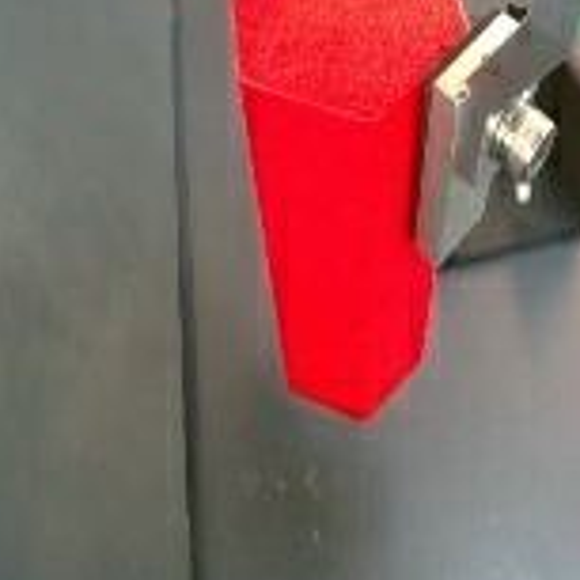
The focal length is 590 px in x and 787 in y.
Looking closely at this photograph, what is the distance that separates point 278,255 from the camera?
5.55 inches

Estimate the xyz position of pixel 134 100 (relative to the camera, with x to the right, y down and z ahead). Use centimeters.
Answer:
(-9.3, -8.6, 36.1)

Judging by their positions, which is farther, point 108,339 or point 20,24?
point 20,24

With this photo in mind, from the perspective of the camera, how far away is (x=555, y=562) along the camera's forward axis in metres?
0.243

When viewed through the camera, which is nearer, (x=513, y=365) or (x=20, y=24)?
(x=513, y=365)

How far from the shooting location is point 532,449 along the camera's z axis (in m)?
0.266

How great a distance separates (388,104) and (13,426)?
18.4 cm

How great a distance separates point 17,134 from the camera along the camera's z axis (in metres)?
0.290

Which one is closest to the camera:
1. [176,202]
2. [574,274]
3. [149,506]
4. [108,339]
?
[149,506]

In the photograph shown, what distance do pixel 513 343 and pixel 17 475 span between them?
0.224 meters

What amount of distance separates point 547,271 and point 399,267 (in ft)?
0.669

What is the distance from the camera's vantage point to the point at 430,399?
28.3cm

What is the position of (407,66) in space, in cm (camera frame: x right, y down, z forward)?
(2.1, -3.1, 10.5)

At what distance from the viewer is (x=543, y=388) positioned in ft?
0.915

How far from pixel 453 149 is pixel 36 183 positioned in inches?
9.14

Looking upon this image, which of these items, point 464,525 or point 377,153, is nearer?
point 377,153

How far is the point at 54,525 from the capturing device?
22.2 centimetres

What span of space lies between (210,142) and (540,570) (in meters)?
0.262

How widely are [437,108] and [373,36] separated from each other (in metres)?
0.017

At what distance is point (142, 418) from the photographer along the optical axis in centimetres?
26.5

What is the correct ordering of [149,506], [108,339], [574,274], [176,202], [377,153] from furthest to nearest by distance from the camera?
[176,202], [574,274], [108,339], [149,506], [377,153]

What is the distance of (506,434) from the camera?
27.1 centimetres

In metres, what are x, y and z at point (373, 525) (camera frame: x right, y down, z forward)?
(0.037, 0.077, 0.259)
